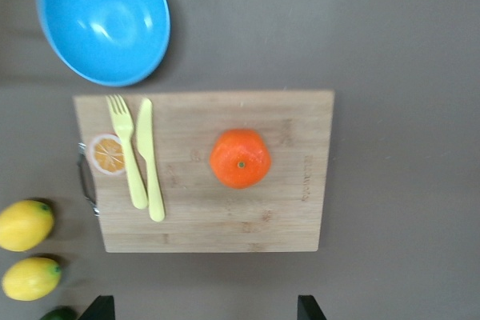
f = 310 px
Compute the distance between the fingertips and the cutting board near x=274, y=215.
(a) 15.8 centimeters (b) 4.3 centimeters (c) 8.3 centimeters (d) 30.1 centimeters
(d)
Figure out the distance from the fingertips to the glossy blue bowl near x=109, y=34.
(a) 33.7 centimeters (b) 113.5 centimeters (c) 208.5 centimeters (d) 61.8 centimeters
(a)
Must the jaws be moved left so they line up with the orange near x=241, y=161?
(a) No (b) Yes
(a)
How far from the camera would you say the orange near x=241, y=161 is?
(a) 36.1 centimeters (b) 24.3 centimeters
(a)
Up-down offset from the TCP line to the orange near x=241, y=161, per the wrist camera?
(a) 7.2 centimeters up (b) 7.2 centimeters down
(a)
